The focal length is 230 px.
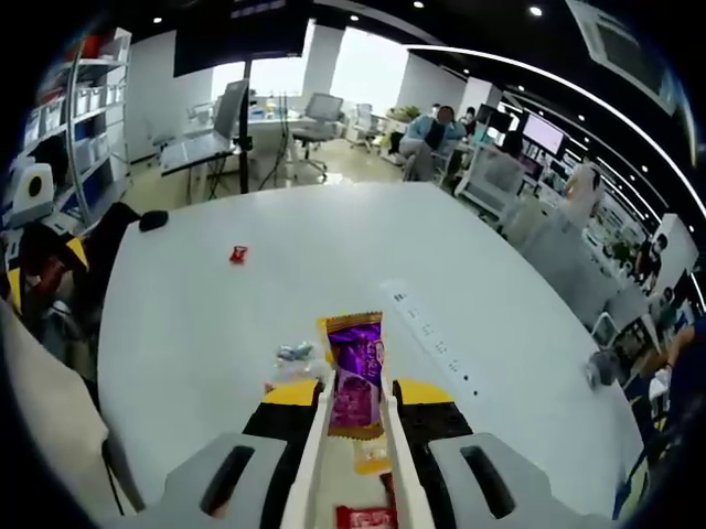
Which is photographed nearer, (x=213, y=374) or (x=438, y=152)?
(x=213, y=374)

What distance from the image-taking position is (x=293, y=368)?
292mm

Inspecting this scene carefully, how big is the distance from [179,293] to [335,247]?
34.2 centimetres

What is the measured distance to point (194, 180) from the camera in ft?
5.248

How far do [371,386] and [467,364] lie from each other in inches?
12.46

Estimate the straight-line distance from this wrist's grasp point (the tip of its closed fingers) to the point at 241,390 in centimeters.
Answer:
23.7

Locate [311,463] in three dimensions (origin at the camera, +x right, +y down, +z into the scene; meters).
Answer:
(-0.012, 0.053, 0.047)

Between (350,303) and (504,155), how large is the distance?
71.70 inches

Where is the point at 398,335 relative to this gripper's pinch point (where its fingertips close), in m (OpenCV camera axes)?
(0.059, 0.051, 0.251)

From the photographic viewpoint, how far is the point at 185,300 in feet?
1.082

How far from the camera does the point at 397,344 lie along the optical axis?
367 millimetres

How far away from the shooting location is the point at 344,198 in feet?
2.263

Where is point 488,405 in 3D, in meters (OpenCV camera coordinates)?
(0.222, 0.225, 0.303)

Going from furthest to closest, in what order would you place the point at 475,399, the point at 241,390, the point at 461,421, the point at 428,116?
the point at 428,116
the point at 475,399
the point at 241,390
the point at 461,421

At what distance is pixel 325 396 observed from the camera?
0.090 m

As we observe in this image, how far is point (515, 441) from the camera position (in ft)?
0.817

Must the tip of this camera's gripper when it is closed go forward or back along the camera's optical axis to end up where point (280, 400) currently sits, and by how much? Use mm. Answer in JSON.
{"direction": "back", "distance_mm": 49}

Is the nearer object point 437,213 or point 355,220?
point 355,220

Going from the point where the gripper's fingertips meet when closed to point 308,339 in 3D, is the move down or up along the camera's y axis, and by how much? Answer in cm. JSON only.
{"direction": "down", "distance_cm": 4.8}

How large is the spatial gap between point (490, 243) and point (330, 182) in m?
2.199

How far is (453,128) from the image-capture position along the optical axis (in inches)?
80.77

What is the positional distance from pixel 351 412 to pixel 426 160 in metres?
2.228

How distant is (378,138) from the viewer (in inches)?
154.03

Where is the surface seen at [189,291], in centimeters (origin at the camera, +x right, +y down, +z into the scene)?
(-30.4, 3.5, 34.5)

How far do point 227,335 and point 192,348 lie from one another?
6.4 centimetres

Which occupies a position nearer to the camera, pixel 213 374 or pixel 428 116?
pixel 213 374

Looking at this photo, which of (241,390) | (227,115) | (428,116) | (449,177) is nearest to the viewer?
(241,390)
